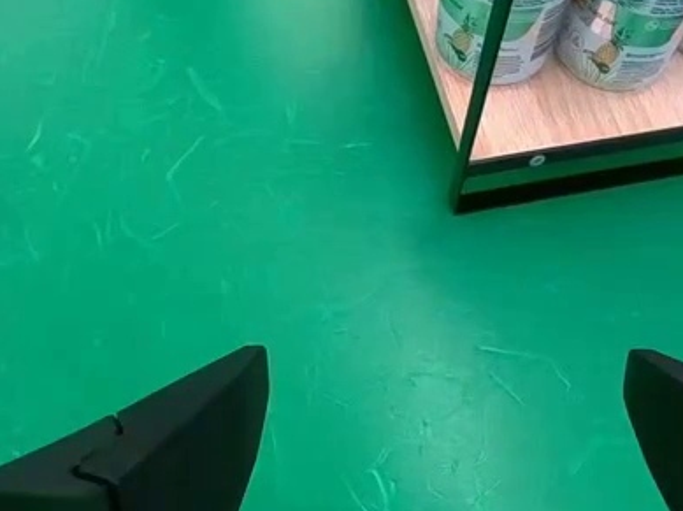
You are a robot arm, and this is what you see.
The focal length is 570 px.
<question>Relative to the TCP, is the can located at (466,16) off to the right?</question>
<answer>Yes</answer>
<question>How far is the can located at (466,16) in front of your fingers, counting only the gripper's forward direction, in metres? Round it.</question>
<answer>0.17 meters</answer>
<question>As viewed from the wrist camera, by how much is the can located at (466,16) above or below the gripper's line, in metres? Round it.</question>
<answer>0.07 meters up</answer>
